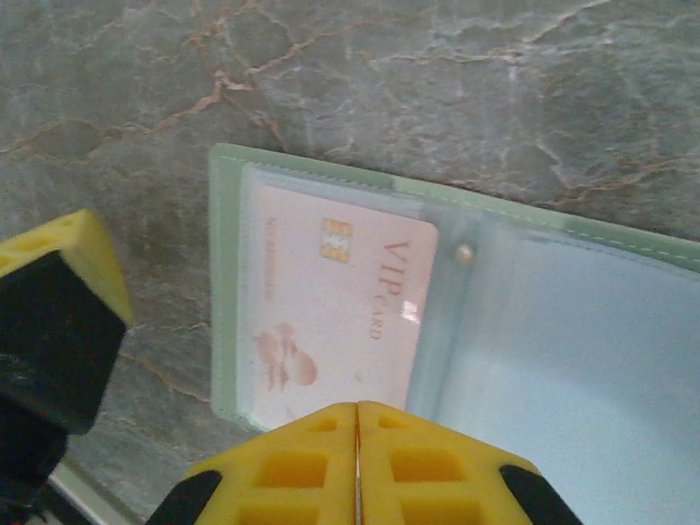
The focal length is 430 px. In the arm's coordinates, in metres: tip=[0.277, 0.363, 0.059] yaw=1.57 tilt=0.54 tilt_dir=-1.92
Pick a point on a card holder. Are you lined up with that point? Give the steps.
Card holder: pixel (569, 361)
Going straight down, the gripper lands at: (419, 349)
Error right in the picture ≈ 0.039 m
Error up in the picture ≈ 0.006 m (measured parallel to the ground, though from here the point appears below the landing spot)
Picture right, in the arm's axes = (cos(yaw), sin(yaw)) = (cos(1.57), sin(1.57)) = (0.001, 1.000)
Picture up, in the arm's axes = (-sin(yaw), cos(yaw)) = (-1.000, 0.001)
Move = error right * picture right + error up * picture up = 0.039 * (0.001, 1.000) + 0.006 * (-1.000, 0.001) = (-0.006, 0.039) m
Target = tip + move = (0.277, 0.363) + (-0.006, 0.039) = (0.271, 0.402) m
Length of the move = sqrt((-0.006)^2 + 0.039^2) = 0.039 m
Lined up (within 0.02 m)? 0.039 >= 0.02, so no
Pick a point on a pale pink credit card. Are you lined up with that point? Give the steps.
Pale pink credit card: pixel (334, 312)
Going straight down, the gripper lands at: (419, 349)
Error right in the picture ≈ -0.028 m
Error up in the picture ≈ 0.006 m
Picture right, in the arm's axes = (cos(yaw), sin(yaw)) = (cos(1.57), sin(1.57)) = (0.001, 1.000)
Picture up, in the arm's axes = (-sin(yaw), cos(yaw)) = (-1.000, 0.001)
Move = error right * picture right + error up * picture up = -0.028 * (0.001, 1.000) + 0.006 * (-1.000, 0.001) = (-0.006, -0.028) m
Target = tip + move = (0.277, 0.363) + (-0.006, -0.028) = (0.271, 0.335) m
Length of the move = sqrt((-0.006)^2 + (-0.028)^2) = 0.029 m
Lined up (within 0.02 m)? 0.029 >= 0.02, so no
